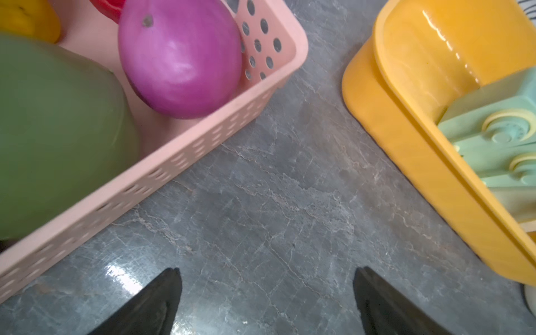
Input: Along the tool's pointing axis, how far past the tip is the yellow box at pixel (406,145)? A rough figure will do.
Output: Approximately 115 millimeters.
Input: Where's the yellow box at pixel (406,145) relative to the claw, left or right?
Output: Right, judging by the image.
